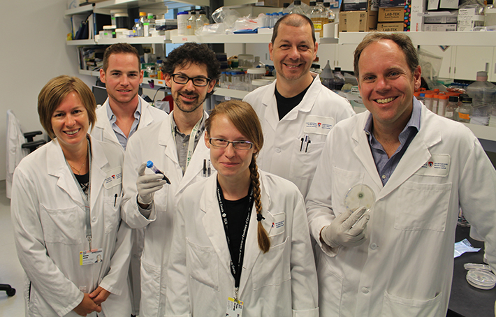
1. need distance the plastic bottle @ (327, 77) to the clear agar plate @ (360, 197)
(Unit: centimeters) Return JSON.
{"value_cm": 112}
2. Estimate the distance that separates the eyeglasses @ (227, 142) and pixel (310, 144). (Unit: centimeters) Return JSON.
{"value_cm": 53}
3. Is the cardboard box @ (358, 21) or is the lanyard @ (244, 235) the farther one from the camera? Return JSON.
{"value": "cardboard box"}
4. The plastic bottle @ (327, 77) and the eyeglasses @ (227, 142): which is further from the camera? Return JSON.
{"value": "plastic bottle"}
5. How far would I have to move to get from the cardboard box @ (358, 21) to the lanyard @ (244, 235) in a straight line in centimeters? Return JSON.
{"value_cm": 105}
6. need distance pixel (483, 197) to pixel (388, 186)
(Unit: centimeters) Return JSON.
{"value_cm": 26}
